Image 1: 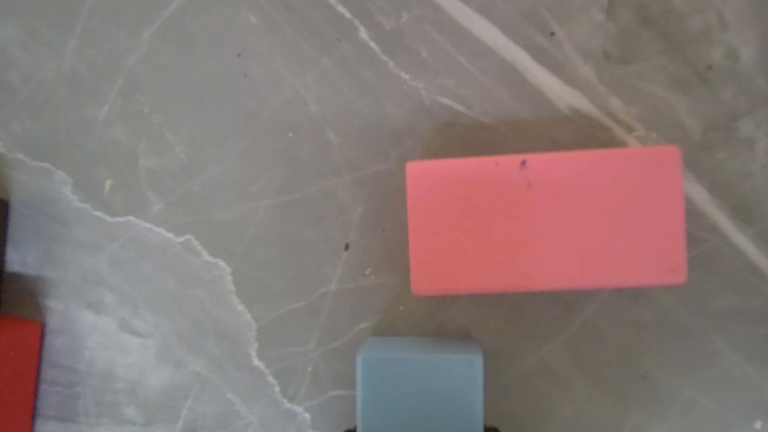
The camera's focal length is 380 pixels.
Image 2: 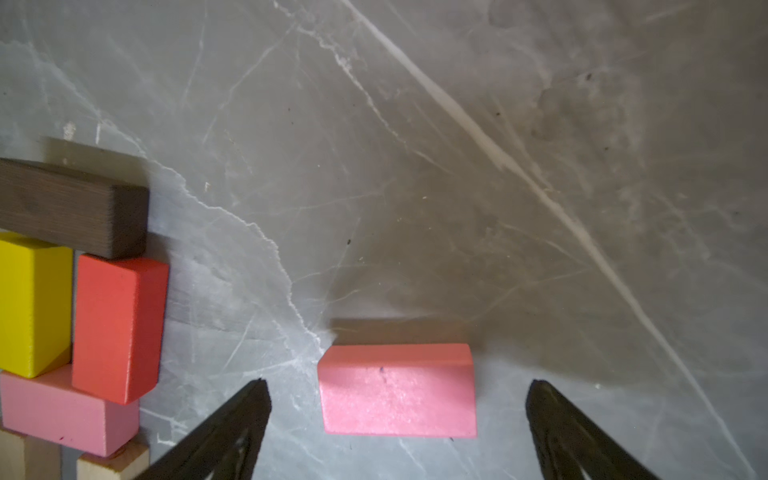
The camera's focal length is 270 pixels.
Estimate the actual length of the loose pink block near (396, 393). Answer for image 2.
I'd say 6.0cm.
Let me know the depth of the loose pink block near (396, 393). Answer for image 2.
The depth is 10.3cm.
